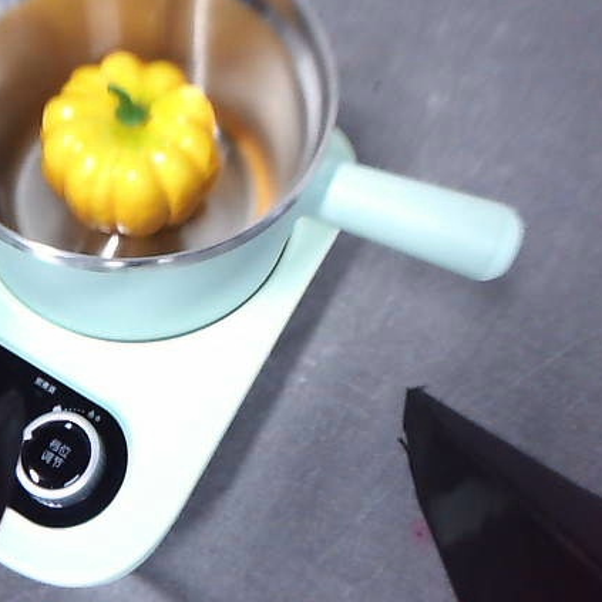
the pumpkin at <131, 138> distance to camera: 0.27 m
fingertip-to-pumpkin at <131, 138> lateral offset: left: 0.03 m
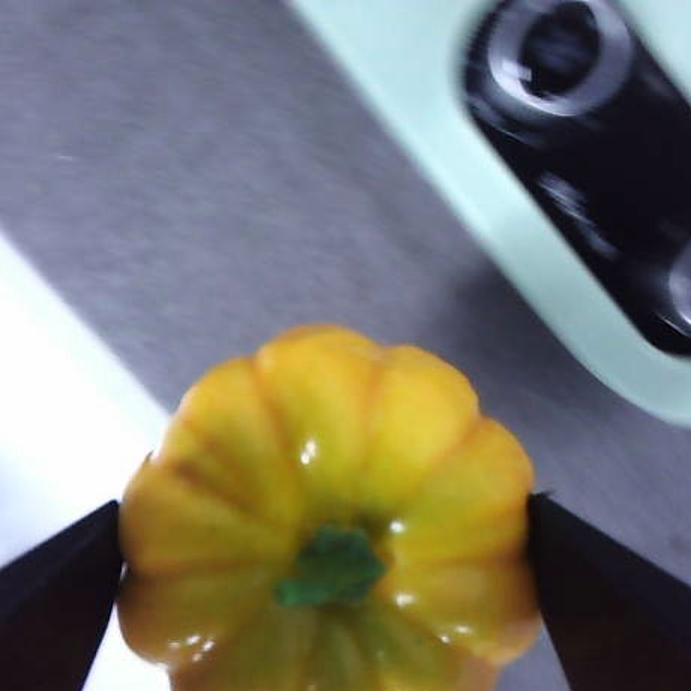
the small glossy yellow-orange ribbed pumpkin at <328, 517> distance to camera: 0.10 m
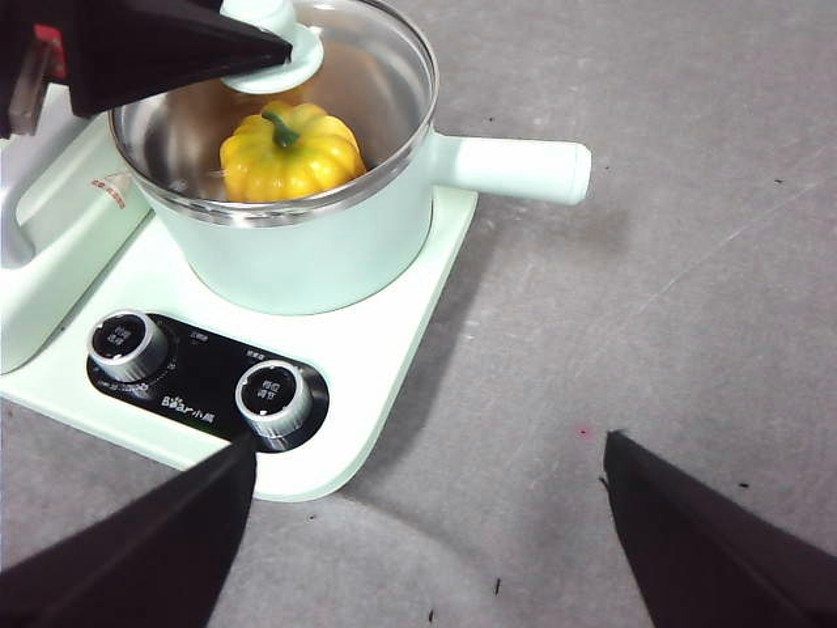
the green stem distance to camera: 0.32 m
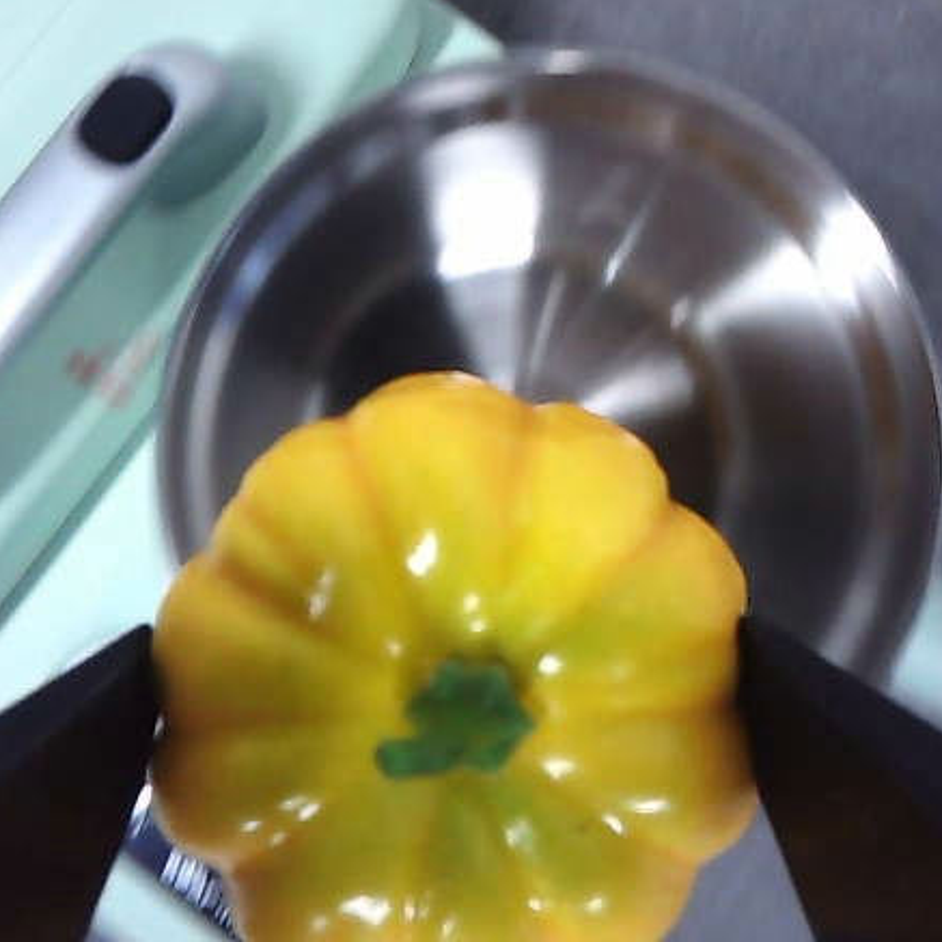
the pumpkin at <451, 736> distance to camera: 0.10 m
